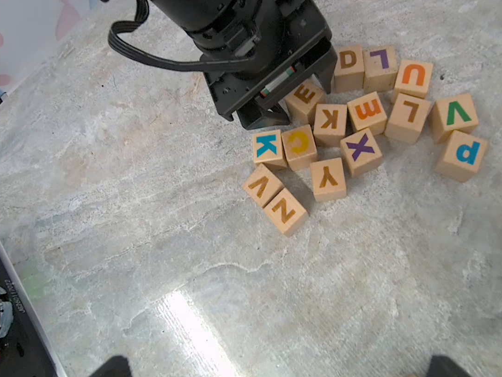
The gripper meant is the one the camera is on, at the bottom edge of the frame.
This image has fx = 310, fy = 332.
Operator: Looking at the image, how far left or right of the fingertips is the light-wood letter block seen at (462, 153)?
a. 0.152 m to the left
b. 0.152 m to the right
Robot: b. 0.152 m to the right
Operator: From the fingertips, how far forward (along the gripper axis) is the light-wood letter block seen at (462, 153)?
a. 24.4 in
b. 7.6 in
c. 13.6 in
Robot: b. 7.6 in
